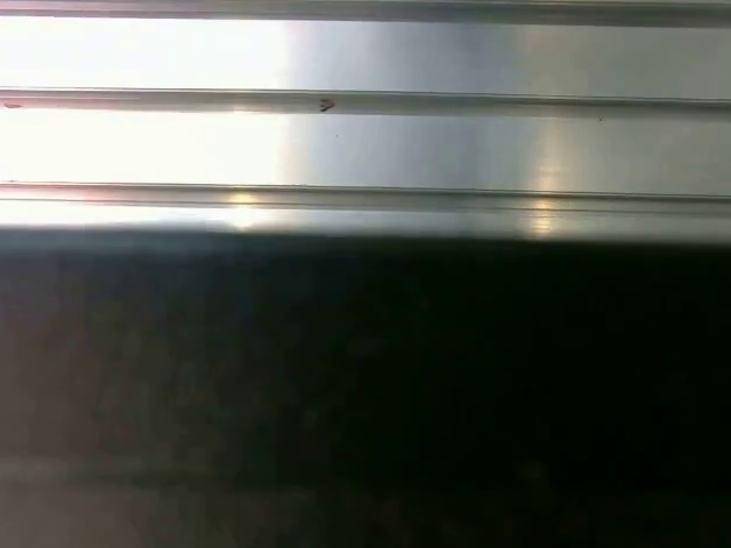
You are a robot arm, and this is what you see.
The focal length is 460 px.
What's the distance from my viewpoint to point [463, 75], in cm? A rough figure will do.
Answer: 18 centimeters
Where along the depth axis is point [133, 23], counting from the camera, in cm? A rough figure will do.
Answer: 18 centimeters
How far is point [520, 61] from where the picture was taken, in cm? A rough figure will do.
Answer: 18 centimeters
